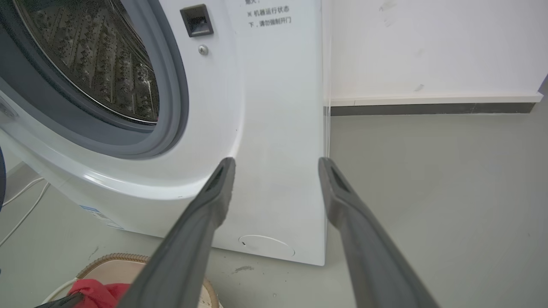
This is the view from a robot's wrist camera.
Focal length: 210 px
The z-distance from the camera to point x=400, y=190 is 21.8 inches.
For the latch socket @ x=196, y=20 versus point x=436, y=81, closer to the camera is the latch socket @ x=196, y=20.
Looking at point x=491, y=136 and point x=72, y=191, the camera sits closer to point x=72, y=191.
